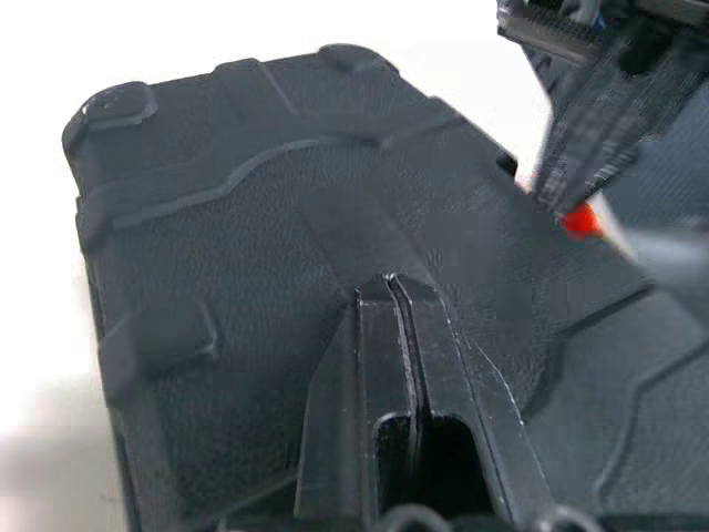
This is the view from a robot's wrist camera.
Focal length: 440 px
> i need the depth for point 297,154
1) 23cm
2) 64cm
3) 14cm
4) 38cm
3)
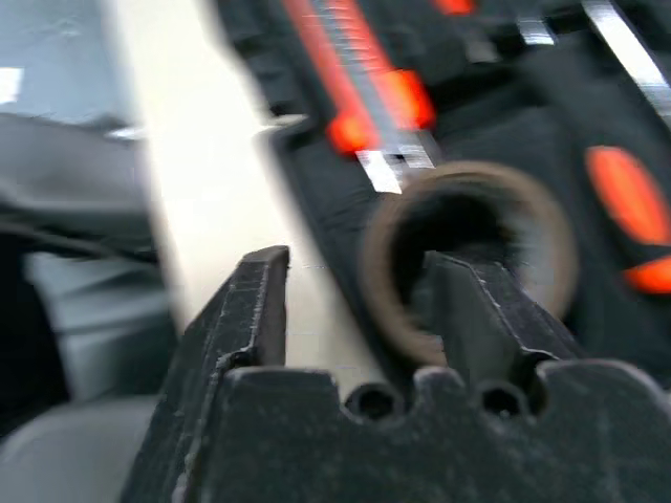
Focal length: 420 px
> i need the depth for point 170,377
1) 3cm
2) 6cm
2)
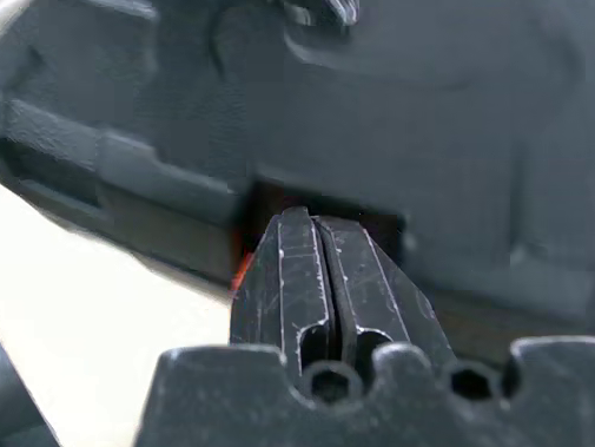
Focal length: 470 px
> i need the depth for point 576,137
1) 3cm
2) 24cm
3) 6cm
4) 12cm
4)
